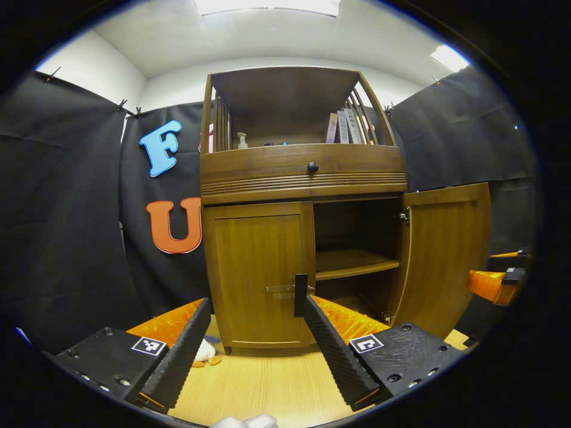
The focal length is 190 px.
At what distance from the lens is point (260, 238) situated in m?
0.44

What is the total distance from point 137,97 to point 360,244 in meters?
2.07

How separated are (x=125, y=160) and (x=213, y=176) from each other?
743 mm

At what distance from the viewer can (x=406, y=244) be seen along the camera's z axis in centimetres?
43.2

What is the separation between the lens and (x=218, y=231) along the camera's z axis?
0.43 m

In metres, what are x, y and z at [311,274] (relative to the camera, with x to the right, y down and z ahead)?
(0.068, 0.168, 0.442)

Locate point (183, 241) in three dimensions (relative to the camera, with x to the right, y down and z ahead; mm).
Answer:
(-467, 143, 779)

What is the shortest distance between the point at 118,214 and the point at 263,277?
78.7 cm

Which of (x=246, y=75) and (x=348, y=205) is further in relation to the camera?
(x=348, y=205)

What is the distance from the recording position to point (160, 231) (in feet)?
2.48

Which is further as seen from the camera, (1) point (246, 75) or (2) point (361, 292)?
(2) point (361, 292)

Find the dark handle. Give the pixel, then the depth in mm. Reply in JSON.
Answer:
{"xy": [300, 294], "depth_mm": 422}

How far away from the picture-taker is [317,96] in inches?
25.19

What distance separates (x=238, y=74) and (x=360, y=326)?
0.77 metres

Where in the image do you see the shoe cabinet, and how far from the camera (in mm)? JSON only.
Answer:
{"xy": [298, 238], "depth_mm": 440}

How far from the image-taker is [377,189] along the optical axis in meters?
0.43

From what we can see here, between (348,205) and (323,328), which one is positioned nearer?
(323,328)

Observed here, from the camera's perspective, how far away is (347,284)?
0.79m

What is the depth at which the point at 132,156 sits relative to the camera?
0.71m
